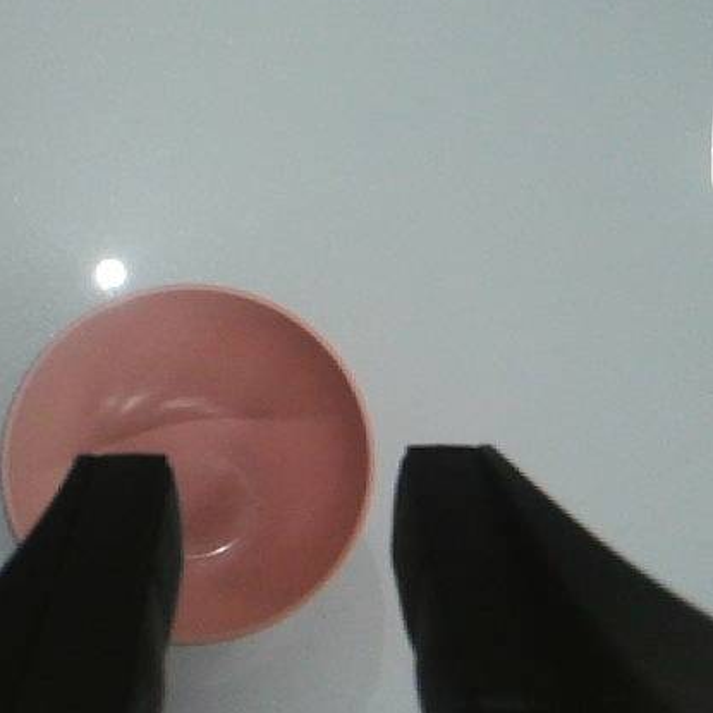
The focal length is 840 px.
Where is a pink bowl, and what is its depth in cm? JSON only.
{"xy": [198, 375], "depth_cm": 36.8}
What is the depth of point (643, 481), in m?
0.390
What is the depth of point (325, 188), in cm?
46.3
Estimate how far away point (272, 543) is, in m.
0.340
